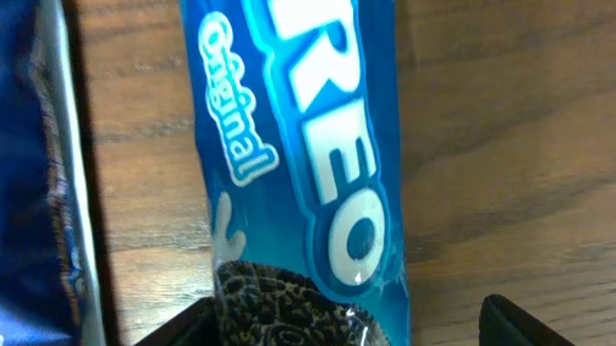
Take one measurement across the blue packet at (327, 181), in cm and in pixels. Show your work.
True size ≈ 3.9 cm
Edge pixels: (207, 188), (399, 178)
Size in pixels = √((399 - 207)² + (188 - 178)²) = 192 px
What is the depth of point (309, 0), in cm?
7.2
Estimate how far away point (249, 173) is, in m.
0.071
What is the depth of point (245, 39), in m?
0.071
